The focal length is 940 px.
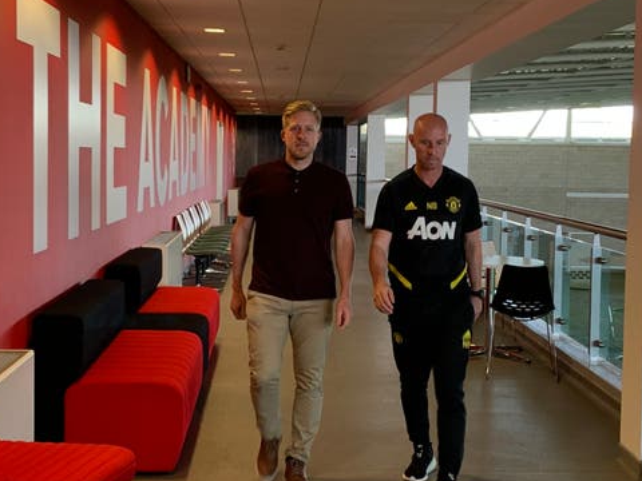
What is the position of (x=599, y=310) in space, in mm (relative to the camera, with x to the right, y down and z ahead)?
(1924, 484, 6487)

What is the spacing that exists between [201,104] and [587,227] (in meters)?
8.62

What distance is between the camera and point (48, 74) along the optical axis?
4.97 meters

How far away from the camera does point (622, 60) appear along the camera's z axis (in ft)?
46.4

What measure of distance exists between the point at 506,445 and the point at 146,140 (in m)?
4.70

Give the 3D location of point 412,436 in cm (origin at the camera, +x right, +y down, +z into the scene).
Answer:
(41, 88, 425)

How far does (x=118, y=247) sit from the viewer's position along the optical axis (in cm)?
704

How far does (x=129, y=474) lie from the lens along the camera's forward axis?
2.94 metres

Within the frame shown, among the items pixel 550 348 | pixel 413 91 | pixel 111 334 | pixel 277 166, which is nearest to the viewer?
pixel 277 166

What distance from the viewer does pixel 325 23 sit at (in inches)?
321

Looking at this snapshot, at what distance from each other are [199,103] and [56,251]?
903 cm

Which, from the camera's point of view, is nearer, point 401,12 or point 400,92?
point 401,12

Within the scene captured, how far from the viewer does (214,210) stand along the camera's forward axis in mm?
16895

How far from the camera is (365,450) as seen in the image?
15.6 feet

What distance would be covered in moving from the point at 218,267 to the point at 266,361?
9333mm

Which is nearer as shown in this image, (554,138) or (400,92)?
(400,92)

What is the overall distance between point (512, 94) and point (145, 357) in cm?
1692

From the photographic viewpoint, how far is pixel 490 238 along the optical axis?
9659mm

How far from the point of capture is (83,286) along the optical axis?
18.1ft

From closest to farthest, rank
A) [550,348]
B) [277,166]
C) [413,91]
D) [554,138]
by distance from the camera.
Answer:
[277,166] < [550,348] < [413,91] < [554,138]

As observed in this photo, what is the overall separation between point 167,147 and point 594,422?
5894 millimetres

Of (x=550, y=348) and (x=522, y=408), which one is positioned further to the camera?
(x=550, y=348)

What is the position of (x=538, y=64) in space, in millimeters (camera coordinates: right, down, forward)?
(3240, -2622, 14018)
